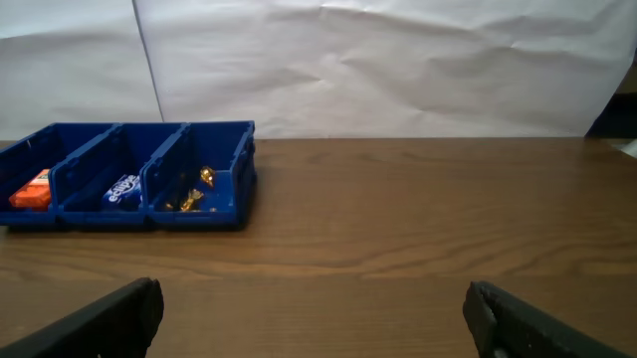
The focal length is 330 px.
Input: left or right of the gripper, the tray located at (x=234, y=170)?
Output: left
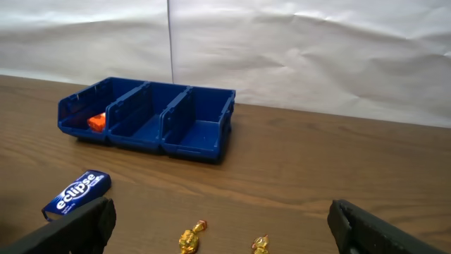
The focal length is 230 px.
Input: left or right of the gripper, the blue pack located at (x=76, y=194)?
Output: left
